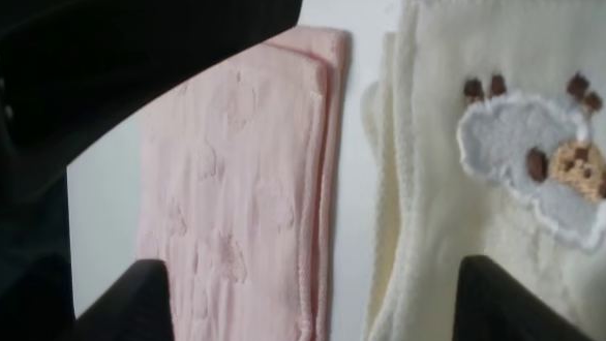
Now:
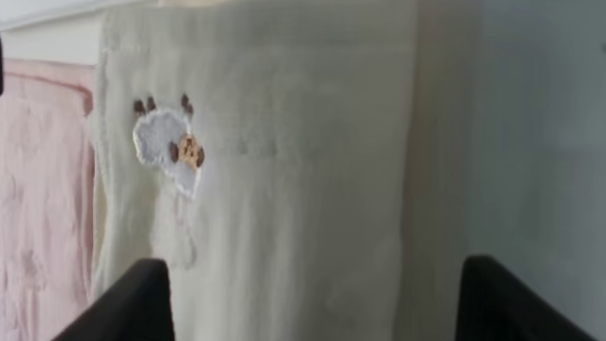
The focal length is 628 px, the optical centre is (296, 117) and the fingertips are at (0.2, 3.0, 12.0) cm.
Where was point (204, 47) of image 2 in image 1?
out of view
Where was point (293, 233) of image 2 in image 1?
out of view
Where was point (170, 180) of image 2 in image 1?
[521, 206]
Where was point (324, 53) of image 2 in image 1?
out of view
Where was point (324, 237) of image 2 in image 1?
out of view
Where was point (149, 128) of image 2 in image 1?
[489, 123]
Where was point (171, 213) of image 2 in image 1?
[524, 257]
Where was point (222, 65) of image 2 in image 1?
out of view
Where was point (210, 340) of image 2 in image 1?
out of view
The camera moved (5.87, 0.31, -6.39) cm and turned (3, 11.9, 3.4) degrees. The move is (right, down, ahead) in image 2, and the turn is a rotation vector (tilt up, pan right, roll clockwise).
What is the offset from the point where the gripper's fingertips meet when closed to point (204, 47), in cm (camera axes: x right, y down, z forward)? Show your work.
In image 1: out of view, so can't triangulate
Depth by eye: about 18.0 cm
Right of the camera = (x - centre x) * depth / focal length = (204 - 296) * 18.0 / 628 = -2.6 cm
Down from the camera = (y - centre y) * depth / focal length = (47 - 117) * 18.0 / 628 = -2.0 cm
From the fingertips = (right, down, depth) - fingertips = (-2.6, -2.0, 18.0) - (0.2, 3.0, 12.0) = (-2.8, -5.0, 6.0) cm
Between the fingers? no
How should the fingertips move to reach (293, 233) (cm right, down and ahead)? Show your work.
In image 1: out of view, so can't triangulate
Depth by eye: about 16.8 cm
Right of the camera = (x - centre x) * depth / focal length = (293 - 296) * 16.8 / 628 = -0.1 cm
Down from the camera = (y - centre y) * depth / focal length = (233 - 117) * 16.8 / 628 = 3.1 cm
From the fingertips = (right, down, depth) - fingertips = (-0.1, 3.1, 16.8) - (0.2, 3.0, 12.0) = (-0.3, 0.1, 4.8) cm
Between the fingers? no
